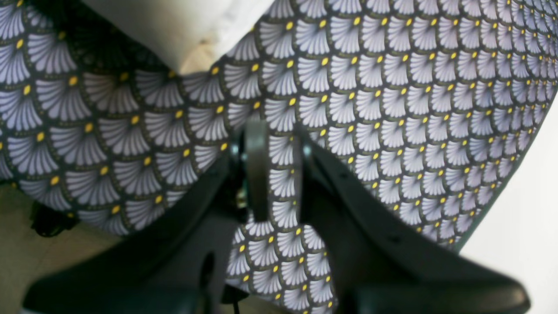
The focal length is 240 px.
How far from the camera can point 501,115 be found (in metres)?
0.264

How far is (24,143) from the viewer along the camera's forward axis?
13.8 centimetres

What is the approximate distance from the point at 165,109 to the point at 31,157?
8.1cm

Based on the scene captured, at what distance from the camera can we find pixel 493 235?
0.306m

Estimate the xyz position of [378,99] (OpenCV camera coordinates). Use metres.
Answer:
(0.086, -0.051, 0.208)

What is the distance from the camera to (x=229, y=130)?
0.571ft

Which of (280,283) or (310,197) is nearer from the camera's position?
(310,197)

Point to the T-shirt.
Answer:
(174, 26)

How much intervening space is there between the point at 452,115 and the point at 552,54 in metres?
0.165

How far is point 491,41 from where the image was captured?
0.772 ft

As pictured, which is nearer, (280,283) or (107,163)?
(107,163)

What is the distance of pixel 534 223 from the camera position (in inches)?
13.08

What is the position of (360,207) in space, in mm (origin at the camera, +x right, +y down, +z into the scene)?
(23, 15, 69)

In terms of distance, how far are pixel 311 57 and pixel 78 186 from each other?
0.180 meters

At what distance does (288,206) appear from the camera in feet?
0.679

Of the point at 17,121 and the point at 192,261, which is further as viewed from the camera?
the point at 17,121

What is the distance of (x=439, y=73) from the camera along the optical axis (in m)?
0.224

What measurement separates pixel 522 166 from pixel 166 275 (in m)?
0.414
